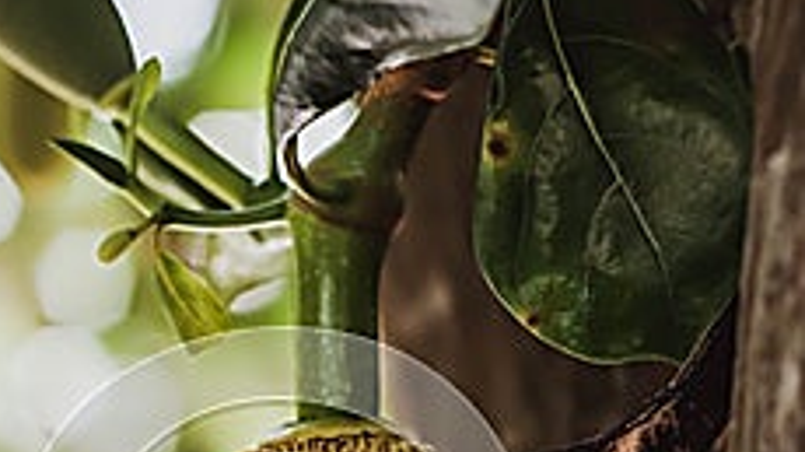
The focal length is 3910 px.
Q1. Sanity check: how long is the fruit stem seen at (351, 236) really?
A1. about 10.4 cm

